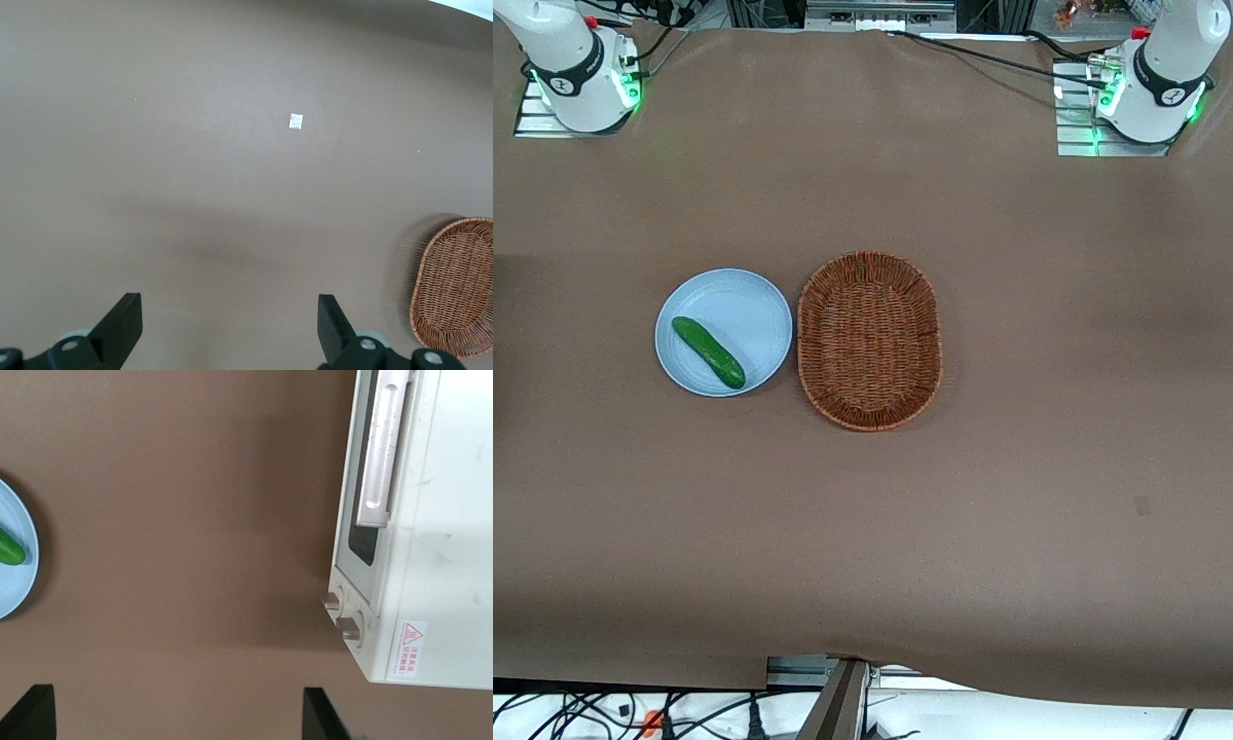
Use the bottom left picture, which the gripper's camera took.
**Question:** How far ahead of your fingertips is the handle at column 383, row 445, counting only the way the gripper faces (inches)? Answer in JSON.
**Answer:** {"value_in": 8}

**Question:** Give the horizontal offset in the image from the fingertips to the handle at column 383, row 445. Use inches. Answer in JSON. Count left as positive.
**Answer:** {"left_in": -6}

**Question:** In the wrist camera, up or down from the end effector centerline, how far is the handle at column 383, row 445 (inches)? Answer in JSON. Use signs: + is down.
**Answer:** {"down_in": -4}

